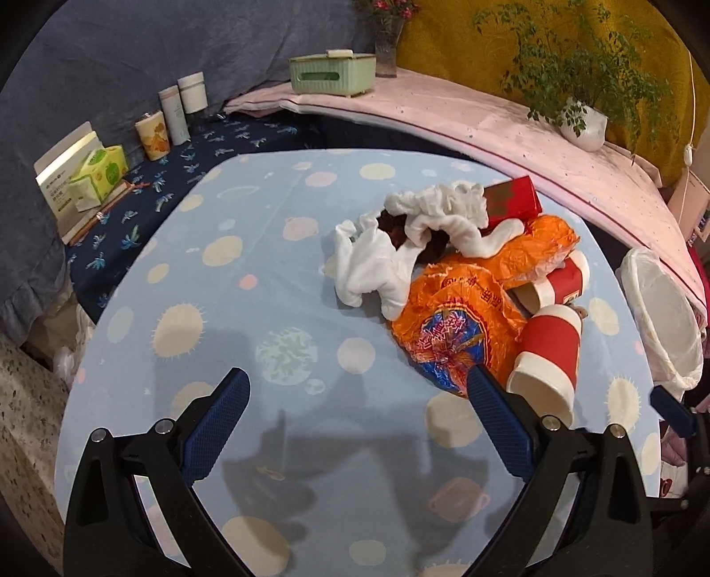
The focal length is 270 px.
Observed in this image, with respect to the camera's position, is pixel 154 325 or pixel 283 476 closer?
pixel 283 476

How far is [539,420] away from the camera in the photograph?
6.5 cm

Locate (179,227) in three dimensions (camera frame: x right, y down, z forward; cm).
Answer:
(-25.2, -8.7, 32.4)

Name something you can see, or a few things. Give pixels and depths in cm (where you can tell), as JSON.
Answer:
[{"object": "stiff red carton", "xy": [513, 198], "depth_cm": 22.5}, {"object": "tabletop", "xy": [249, 249], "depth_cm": 28.3}, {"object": "crinkly orange plastic wrapper", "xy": [457, 329], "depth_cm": 18.4}, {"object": "bin", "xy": [661, 311]}]

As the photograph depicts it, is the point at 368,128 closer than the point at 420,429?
No

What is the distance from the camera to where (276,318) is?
22.7 cm

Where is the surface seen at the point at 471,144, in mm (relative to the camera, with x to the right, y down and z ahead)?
(200, -249, 396)

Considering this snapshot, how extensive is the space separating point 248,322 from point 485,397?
197mm

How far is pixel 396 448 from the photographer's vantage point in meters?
0.162

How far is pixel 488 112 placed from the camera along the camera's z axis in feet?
1.788

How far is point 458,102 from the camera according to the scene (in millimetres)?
589

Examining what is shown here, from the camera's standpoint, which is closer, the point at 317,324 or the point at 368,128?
the point at 317,324

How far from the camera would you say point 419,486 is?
144 mm

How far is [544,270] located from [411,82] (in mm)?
908

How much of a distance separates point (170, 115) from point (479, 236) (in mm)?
834

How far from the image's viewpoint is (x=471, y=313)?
0.188 metres

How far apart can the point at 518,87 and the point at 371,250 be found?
2.408ft

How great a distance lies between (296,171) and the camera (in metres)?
0.390
